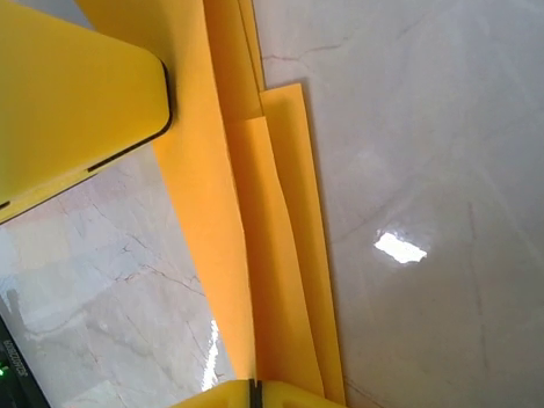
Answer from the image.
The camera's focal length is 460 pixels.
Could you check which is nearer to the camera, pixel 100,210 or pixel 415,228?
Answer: Pixel 415,228
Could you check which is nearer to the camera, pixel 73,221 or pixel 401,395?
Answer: Pixel 401,395
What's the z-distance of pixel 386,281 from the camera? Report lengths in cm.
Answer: 6.8 cm
